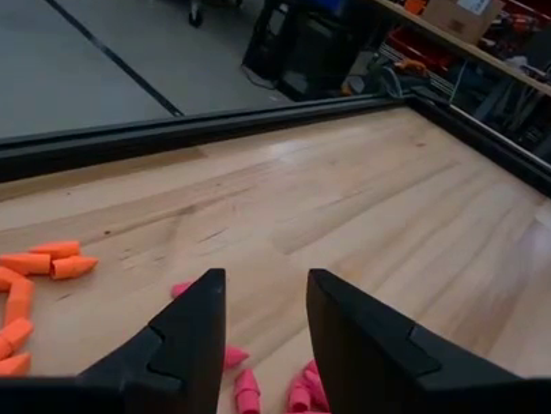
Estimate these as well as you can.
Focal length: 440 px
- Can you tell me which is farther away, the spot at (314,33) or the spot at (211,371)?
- the spot at (314,33)
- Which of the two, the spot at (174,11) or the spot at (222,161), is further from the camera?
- the spot at (174,11)
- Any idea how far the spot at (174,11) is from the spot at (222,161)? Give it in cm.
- about 365.8 centimeters
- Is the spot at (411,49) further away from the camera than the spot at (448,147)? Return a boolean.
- true
